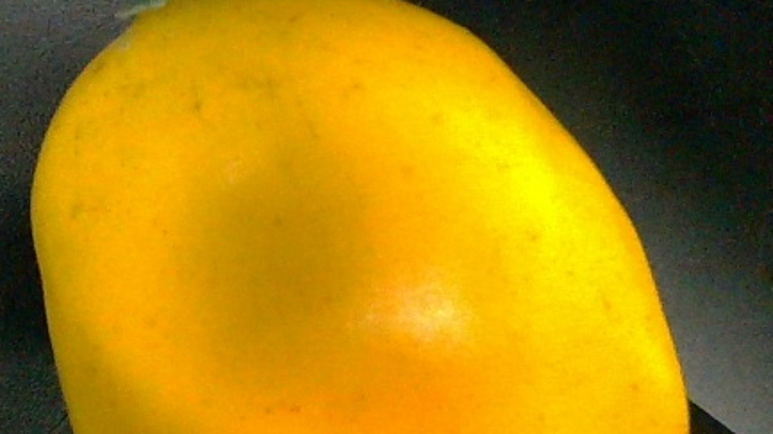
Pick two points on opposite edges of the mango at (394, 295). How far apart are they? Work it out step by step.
Actual span ≈ 6.0 cm
Edge pixels: (45, 295), (657, 295)
Span in pixels = 657 − 45 = 612 px
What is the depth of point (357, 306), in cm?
6.0
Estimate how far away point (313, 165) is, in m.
0.061
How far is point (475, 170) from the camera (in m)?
0.063
